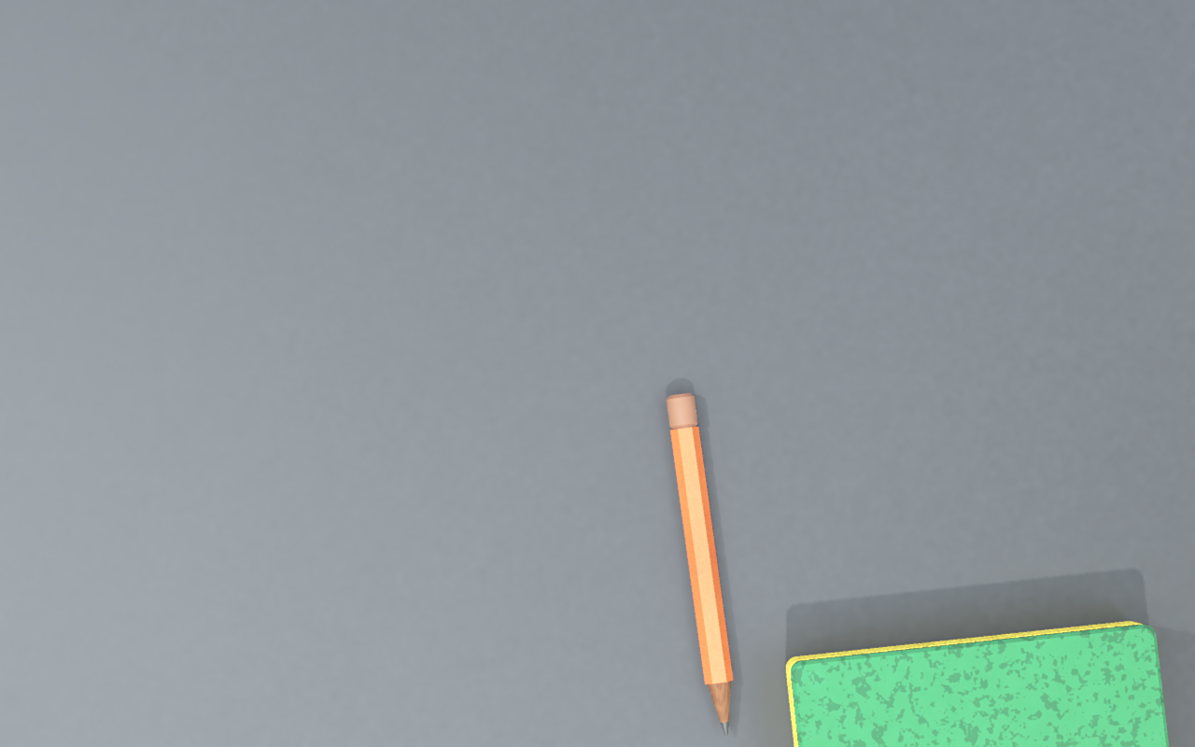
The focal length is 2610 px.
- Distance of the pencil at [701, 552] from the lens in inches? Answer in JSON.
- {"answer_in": 29.6}
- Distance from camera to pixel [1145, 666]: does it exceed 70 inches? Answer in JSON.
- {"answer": false}
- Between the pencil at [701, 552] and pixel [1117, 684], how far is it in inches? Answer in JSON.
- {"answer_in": 4.8}
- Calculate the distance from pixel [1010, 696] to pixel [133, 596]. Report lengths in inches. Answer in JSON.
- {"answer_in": 10.0}
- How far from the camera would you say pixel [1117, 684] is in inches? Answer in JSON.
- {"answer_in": 28.9}
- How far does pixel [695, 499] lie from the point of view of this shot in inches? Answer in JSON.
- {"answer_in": 29.6}
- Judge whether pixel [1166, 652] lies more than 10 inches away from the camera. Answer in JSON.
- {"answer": true}
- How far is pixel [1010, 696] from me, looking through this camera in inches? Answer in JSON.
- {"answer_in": 28.9}
